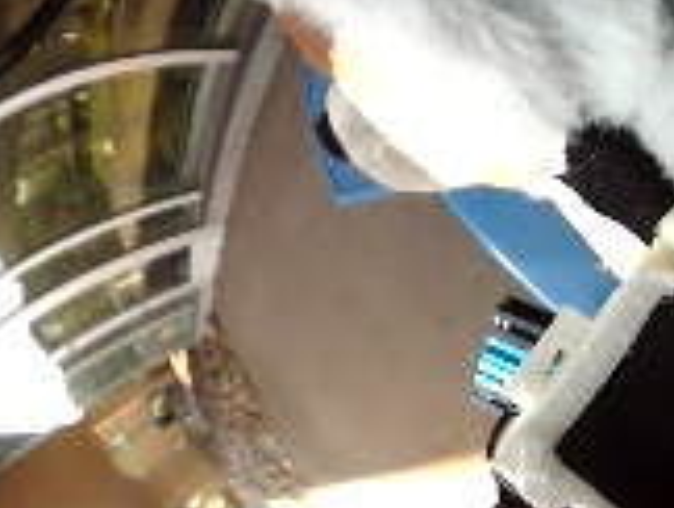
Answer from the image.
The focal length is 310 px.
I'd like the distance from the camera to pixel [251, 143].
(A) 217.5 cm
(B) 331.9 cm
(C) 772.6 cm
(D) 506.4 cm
A
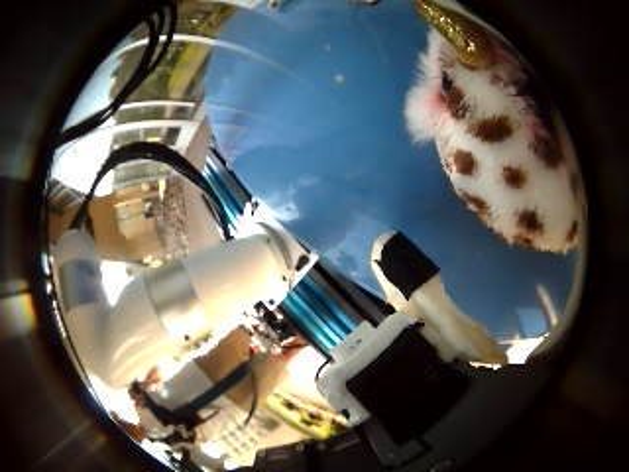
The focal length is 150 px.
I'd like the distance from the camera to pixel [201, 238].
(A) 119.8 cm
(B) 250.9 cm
B
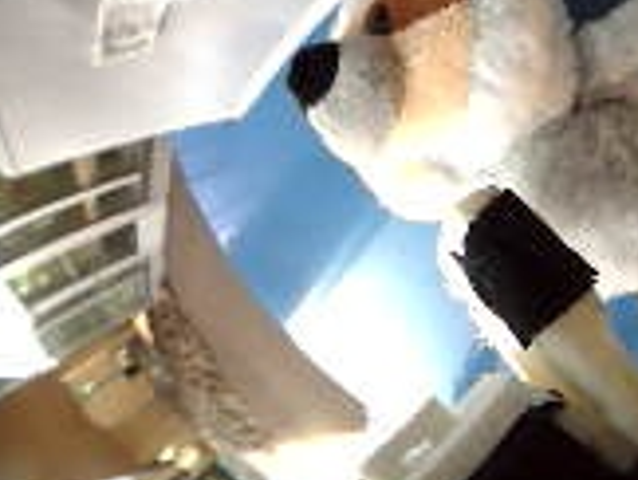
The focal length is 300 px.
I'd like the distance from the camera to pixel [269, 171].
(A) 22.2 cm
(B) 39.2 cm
A
